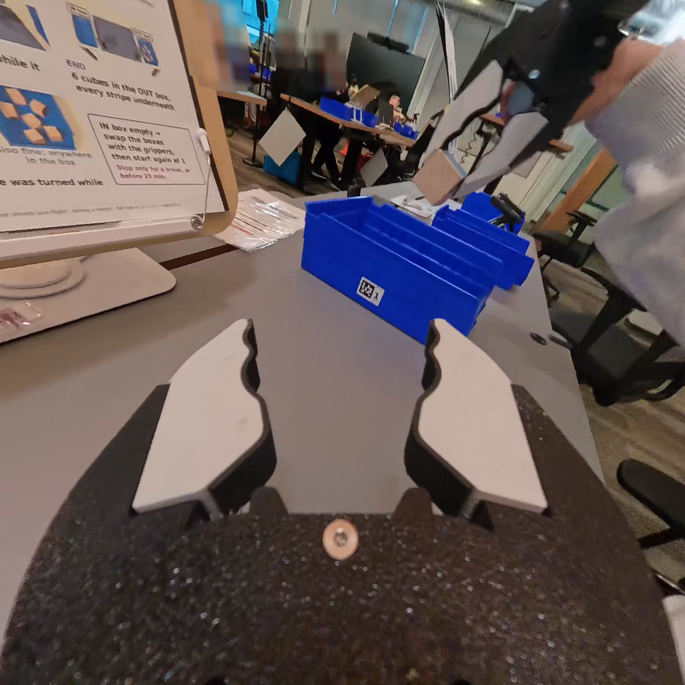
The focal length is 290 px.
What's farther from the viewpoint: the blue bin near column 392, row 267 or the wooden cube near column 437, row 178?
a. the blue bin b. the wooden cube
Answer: a.
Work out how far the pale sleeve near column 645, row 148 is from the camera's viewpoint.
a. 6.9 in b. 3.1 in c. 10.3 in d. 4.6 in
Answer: c.
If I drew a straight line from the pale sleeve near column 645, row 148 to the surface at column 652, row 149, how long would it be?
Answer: 0.3 in.
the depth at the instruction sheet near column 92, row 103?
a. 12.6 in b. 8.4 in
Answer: b.
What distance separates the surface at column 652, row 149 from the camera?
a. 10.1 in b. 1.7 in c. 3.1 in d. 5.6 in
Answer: a.
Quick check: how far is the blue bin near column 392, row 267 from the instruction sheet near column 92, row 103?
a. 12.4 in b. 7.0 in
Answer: a.
